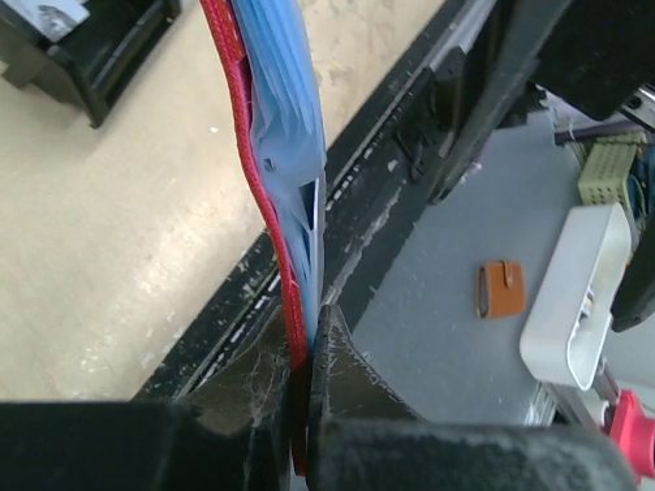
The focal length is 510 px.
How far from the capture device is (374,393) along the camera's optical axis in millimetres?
84

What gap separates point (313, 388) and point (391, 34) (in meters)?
0.593

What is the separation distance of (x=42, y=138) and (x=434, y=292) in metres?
0.457

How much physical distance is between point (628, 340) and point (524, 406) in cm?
246.9

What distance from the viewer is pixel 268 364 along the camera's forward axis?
0.321ft

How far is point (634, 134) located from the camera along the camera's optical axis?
914 millimetres

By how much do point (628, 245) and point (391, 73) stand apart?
1.883 feet

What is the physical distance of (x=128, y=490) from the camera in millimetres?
31

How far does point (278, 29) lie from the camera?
0.078m

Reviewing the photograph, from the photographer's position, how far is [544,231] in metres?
0.848

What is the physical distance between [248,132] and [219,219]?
36.7cm

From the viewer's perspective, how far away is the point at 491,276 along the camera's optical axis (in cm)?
69.4

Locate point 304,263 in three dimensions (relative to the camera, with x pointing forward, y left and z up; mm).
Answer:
(100, 5, -4)

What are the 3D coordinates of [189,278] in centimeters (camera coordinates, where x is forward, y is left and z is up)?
(42.4, 11.4, -2.7)

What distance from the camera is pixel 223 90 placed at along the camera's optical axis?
17.63 inches

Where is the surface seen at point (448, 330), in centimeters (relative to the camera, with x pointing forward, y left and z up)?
(65.6, -15.7, -10.9)

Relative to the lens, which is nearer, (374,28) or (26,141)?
(26,141)

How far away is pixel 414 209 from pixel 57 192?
391 mm

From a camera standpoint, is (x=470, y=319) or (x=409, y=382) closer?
(x=409, y=382)

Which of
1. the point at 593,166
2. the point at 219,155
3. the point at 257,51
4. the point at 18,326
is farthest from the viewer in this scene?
the point at 593,166

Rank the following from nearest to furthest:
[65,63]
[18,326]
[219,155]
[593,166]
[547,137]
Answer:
[65,63]
[18,326]
[219,155]
[547,137]
[593,166]

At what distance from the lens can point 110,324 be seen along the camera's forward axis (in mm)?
380
